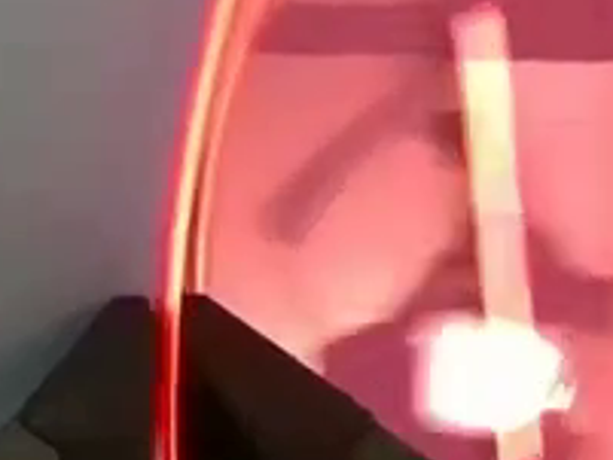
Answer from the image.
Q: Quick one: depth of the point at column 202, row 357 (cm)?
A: roughly 8.9 centimeters
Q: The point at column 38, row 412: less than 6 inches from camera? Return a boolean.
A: true
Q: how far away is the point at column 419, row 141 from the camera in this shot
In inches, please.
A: roughly 6.1 inches
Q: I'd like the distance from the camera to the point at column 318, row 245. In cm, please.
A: roughly 14.0 centimeters
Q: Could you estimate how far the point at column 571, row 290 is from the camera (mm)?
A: roughly 192 millimeters
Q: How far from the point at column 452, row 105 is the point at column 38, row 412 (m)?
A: roughly 0.100 meters
